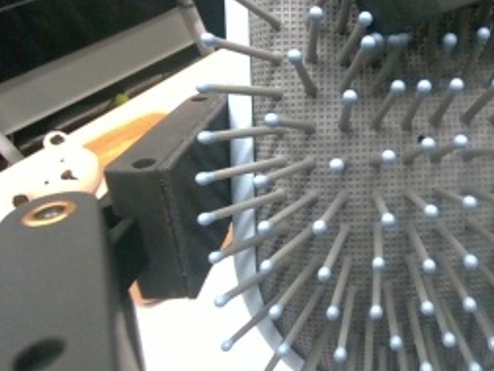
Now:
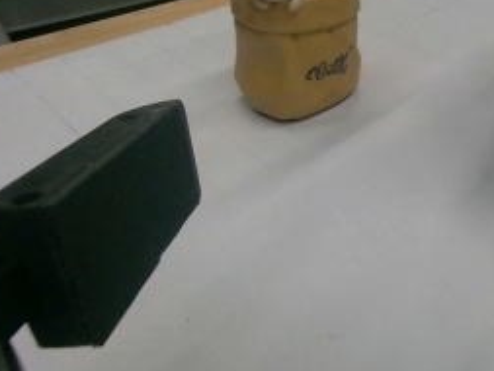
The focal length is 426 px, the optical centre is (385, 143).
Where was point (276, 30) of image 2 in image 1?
hidden
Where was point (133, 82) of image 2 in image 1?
hidden
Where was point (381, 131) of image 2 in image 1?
hidden
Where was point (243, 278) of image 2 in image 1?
out of view
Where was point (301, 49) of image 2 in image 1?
hidden
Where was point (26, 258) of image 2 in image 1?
on the gripper
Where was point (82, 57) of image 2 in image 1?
out of view
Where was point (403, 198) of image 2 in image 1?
out of view
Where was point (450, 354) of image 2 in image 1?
out of view
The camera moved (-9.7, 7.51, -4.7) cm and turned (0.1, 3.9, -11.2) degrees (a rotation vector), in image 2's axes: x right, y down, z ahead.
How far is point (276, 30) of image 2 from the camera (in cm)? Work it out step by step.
In image 1: hidden, so can't triangulate
Depth ≈ 23.6 cm
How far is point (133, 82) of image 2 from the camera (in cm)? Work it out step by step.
In image 1: hidden, so can't triangulate
Depth ≈ 30.3 cm
